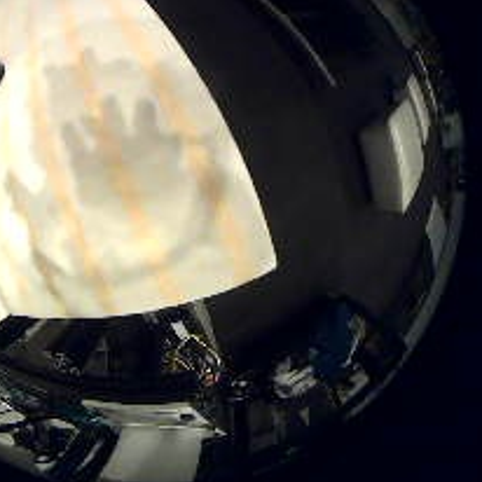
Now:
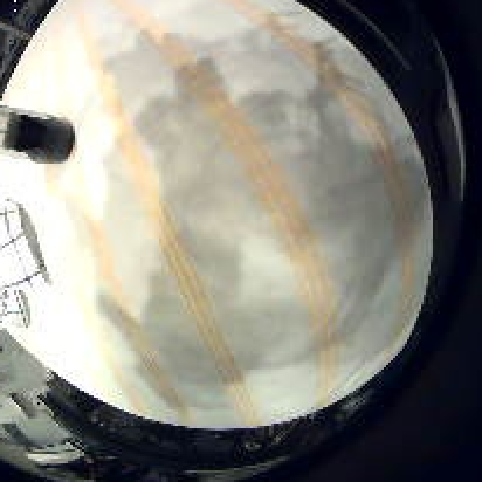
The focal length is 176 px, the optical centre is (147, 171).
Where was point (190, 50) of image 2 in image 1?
[78, 26]
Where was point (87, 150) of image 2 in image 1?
[9, 80]
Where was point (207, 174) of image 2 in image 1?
[64, 84]
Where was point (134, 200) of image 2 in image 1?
[28, 103]
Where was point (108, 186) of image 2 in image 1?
[17, 98]
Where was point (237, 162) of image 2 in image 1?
[78, 78]
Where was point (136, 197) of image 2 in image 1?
[30, 101]
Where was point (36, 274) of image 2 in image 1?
out of view
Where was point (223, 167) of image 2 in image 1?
[72, 80]
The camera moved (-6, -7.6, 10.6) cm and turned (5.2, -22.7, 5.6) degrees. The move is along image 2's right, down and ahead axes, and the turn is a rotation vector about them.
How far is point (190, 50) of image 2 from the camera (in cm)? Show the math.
Match in image 1: (78, 26)
Lens distortion: too large to triangulate
Depth ≈ 11.5 cm
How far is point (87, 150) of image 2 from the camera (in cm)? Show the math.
Match in image 1: (9, 80)
Lens distortion: too large to triangulate
Depth ≈ 16.8 cm
